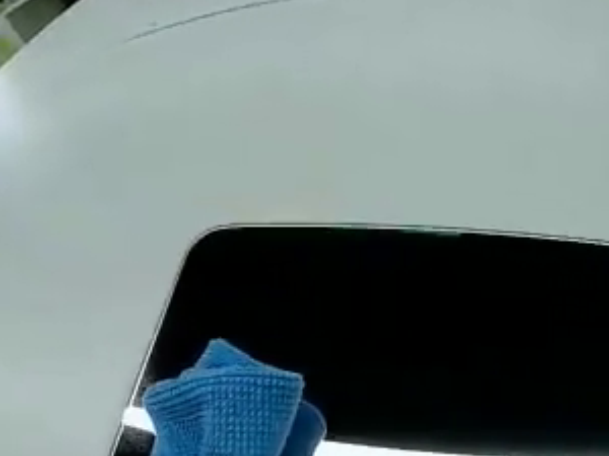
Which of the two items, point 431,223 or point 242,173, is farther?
point 242,173

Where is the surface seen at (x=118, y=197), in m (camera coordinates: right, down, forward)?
(-0.115, -0.022, 0.251)

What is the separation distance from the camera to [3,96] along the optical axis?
21.20 inches

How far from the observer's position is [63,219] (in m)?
0.25

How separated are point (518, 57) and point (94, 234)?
0.32m

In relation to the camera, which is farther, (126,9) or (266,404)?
(126,9)

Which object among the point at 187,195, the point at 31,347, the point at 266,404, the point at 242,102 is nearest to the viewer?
the point at 266,404

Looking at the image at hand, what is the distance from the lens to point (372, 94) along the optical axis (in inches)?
10.42

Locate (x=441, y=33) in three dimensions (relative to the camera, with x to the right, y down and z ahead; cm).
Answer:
(11.9, -16.0, 31.2)

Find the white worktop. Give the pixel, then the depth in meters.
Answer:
(335, 104), 0.264 meters

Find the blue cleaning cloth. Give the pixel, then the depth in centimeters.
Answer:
[222,422], 9.8 centimeters

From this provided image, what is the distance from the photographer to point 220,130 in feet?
0.89

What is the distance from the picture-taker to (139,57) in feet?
1.39

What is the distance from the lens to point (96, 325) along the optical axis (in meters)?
0.19

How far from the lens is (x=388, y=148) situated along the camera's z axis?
22.5 centimetres

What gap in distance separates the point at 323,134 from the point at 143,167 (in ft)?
0.39

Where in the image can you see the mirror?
(478,347)

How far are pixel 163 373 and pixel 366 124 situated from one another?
174 mm

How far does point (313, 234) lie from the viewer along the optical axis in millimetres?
188

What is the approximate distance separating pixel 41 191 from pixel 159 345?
205 millimetres
